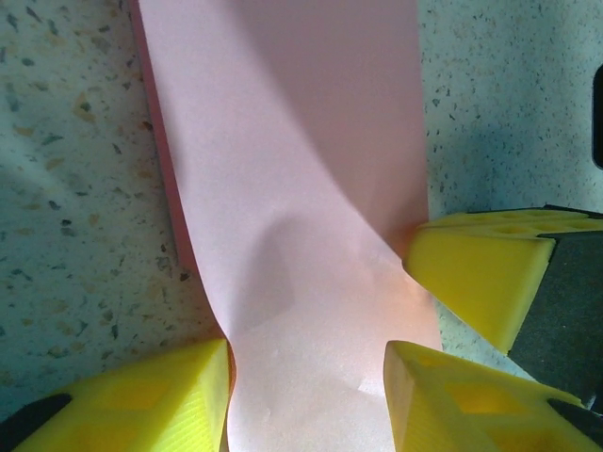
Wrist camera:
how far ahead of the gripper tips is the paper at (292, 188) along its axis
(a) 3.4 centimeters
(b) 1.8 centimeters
(a) 3.4 centimeters
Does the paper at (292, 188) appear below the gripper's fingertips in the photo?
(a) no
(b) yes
(a) no
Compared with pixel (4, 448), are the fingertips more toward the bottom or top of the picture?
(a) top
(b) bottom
(a) top
